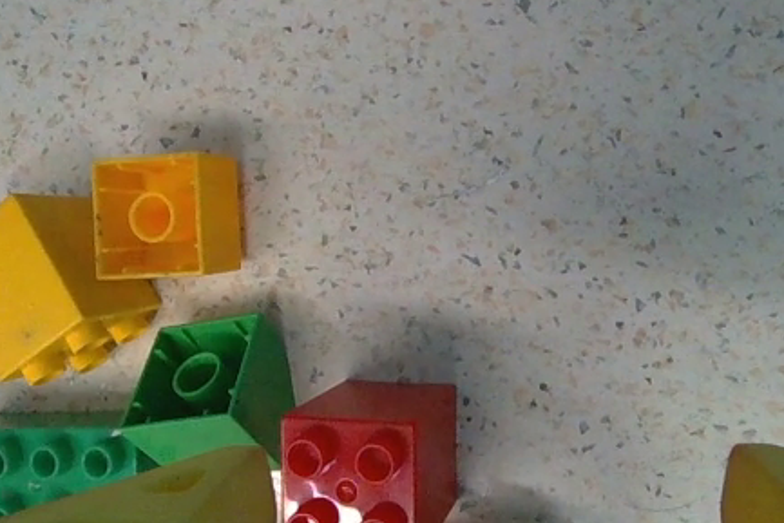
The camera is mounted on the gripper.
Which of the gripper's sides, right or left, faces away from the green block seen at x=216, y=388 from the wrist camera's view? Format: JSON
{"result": "right"}

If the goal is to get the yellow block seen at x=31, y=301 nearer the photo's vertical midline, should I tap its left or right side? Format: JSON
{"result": "left"}

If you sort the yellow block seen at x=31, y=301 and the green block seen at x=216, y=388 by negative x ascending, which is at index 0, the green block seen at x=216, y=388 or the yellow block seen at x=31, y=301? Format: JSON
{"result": "the green block"}

